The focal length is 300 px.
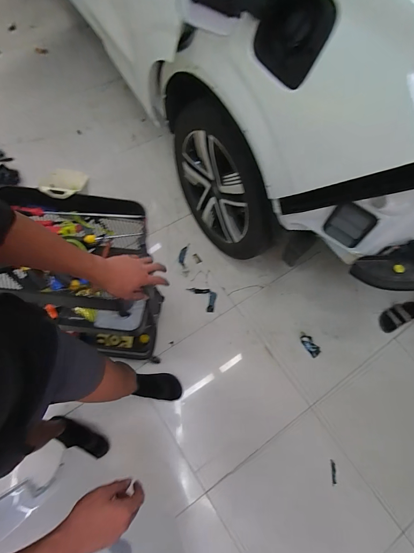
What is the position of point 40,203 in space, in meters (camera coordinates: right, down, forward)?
(-0.469, -0.201, 0.864)

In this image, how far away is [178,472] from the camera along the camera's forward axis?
1.223 meters

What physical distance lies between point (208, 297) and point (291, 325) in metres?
0.450

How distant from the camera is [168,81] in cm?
125.4

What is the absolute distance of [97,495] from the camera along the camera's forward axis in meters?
0.459

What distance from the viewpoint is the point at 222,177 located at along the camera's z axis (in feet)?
4.370

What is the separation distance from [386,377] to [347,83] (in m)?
1.400

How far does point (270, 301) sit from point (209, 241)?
47.2 cm

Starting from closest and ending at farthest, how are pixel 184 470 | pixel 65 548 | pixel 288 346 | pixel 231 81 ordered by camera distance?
pixel 65 548 < pixel 231 81 < pixel 184 470 < pixel 288 346

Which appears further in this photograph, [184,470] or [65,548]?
[184,470]

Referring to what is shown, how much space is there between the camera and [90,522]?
420mm

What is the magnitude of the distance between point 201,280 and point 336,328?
0.747 m

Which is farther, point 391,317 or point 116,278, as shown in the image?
point 391,317

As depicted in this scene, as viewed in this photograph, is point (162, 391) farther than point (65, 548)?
Yes

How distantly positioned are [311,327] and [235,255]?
20.96 inches

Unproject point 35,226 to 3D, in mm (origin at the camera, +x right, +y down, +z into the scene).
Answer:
(-281, -80, 501)

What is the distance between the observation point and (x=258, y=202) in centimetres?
121.8

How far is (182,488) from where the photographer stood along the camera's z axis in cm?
119.7

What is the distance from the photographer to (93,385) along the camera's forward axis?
70.0 cm

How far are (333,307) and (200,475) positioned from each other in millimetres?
1015

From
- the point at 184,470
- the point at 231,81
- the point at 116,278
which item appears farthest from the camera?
the point at 184,470

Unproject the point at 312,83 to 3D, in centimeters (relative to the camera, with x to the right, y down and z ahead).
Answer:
(25.0, -45.1, 74.7)

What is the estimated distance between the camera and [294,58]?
0.787 meters
